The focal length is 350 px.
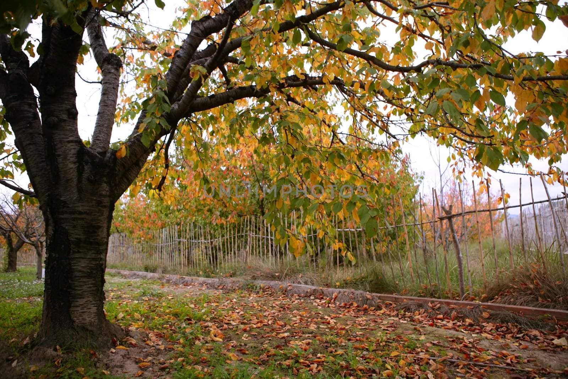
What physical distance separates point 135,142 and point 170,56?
2.67m

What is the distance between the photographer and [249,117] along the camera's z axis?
11.9 ft

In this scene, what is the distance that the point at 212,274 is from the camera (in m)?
9.48

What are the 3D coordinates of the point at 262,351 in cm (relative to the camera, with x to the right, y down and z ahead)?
(-22, 165, 354)

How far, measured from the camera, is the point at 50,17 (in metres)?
2.93

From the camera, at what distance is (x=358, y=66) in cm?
483

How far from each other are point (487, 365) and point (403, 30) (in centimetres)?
325

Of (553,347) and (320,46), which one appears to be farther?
(320,46)

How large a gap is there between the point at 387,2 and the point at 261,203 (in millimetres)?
7224

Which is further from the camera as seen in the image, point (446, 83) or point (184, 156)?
point (184, 156)

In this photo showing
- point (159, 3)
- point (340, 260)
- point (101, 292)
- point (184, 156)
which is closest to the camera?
point (159, 3)

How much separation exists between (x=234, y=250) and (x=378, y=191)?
7.29 m

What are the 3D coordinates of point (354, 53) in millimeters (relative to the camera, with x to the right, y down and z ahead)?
(704, -1368, 3465)

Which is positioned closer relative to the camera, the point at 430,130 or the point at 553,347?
the point at 553,347

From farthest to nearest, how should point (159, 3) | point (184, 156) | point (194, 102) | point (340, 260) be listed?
point (340, 260) → point (184, 156) → point (194, 102) → point (159, 3)

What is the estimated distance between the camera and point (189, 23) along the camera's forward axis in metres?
6.68

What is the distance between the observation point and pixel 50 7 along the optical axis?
4.81ft

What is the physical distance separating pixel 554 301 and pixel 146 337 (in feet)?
15.8

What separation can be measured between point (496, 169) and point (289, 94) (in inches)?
128

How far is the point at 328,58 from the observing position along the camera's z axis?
11.9ft

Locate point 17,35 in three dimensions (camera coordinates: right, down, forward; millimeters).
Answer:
(-1630, -939, 2109)

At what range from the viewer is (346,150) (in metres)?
4.05

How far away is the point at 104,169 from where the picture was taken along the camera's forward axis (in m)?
3.36
